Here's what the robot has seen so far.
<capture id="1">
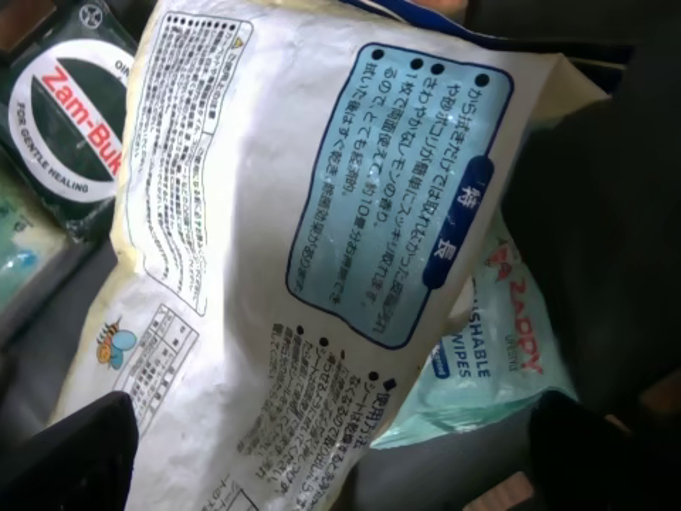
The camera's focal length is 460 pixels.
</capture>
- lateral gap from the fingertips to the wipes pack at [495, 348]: 5.2 cm right
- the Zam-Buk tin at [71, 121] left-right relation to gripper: left
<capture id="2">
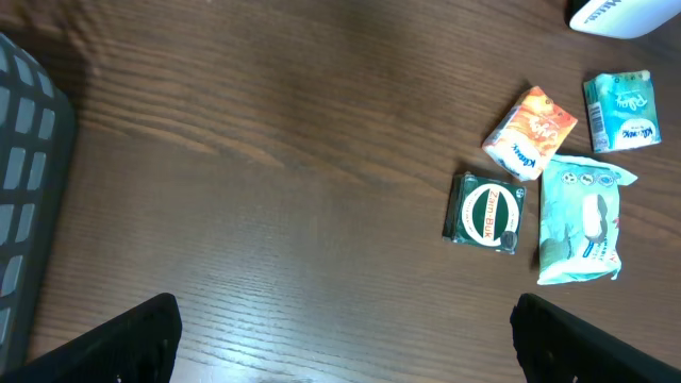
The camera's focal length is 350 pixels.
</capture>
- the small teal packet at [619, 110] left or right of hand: right
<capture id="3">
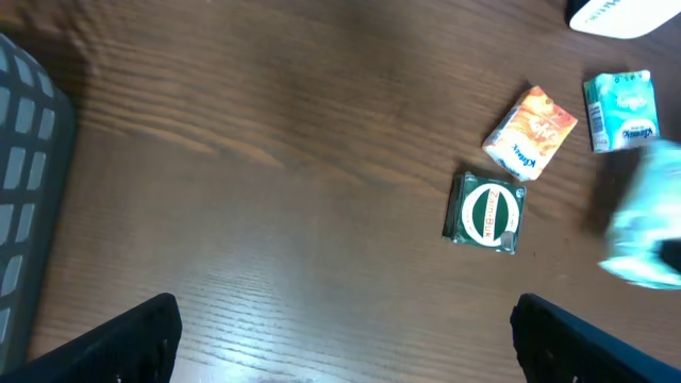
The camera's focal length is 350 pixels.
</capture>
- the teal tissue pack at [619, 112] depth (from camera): 32.8 cm
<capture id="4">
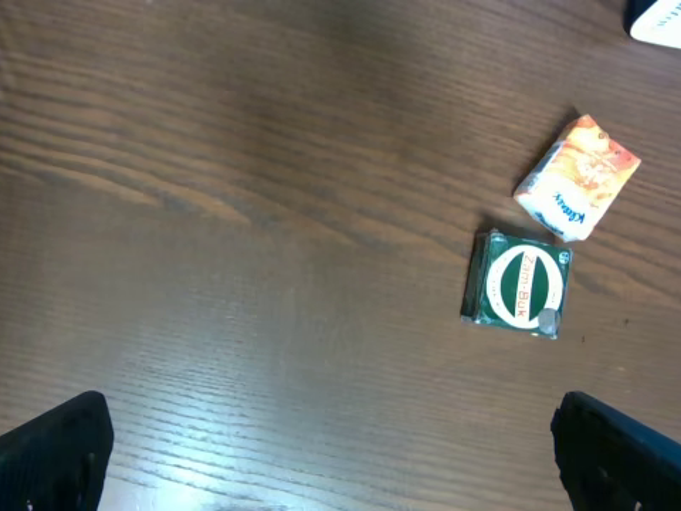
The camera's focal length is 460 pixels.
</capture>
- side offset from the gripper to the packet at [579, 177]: 17.3 cm right
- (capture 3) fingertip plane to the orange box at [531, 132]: 23.8 cm
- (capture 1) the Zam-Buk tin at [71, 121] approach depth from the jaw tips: 9.4 cm
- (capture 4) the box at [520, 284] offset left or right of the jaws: 12.9 cm right
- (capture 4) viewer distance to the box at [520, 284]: 31.0 cm
